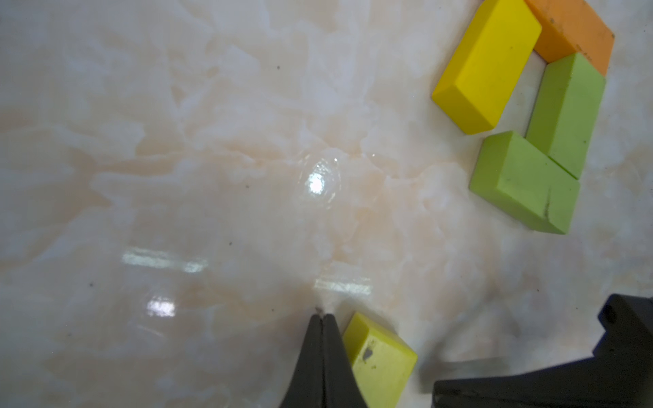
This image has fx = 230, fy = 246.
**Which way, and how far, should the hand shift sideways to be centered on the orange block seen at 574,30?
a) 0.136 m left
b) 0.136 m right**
b)

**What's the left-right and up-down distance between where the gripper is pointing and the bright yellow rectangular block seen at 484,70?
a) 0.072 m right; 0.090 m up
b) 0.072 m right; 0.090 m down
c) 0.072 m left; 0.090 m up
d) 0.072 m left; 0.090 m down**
a)

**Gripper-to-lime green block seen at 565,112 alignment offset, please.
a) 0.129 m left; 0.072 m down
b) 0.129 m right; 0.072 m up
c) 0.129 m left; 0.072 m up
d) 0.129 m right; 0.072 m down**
b)

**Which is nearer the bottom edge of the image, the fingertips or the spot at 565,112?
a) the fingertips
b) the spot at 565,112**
a)

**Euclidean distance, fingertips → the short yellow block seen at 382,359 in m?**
0.025 m

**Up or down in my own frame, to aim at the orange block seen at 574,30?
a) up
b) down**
a)

